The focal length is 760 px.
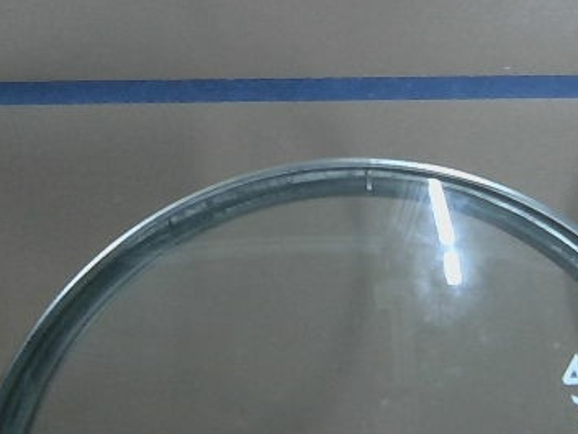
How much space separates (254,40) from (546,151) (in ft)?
0.435

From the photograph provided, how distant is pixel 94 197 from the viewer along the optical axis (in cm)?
32.0

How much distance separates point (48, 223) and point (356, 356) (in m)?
0.140

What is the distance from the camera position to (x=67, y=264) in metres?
0.320

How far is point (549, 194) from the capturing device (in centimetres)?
31.8

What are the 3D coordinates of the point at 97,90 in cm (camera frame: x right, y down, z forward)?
(-8.0, -5.3, 32.2)

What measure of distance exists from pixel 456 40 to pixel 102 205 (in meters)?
0.165

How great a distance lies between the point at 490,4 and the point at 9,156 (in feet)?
0.698

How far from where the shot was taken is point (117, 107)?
322mm

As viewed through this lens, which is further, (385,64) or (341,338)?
(385,64)

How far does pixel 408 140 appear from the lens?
320 millimetres

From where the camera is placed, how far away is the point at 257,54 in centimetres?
32.2

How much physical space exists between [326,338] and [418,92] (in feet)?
0.371

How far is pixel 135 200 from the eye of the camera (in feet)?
1.050

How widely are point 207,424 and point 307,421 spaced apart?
0.037 metres

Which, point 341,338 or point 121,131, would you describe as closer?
point 341,338

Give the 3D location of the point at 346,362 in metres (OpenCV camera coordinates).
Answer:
(0.021, 0.053, 0.279)

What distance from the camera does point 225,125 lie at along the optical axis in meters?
0.321

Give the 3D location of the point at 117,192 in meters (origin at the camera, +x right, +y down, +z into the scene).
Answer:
(-0.071, -0.010, 0.320)

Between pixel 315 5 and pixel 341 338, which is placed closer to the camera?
pixel 341 338

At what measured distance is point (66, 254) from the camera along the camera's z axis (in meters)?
0.320
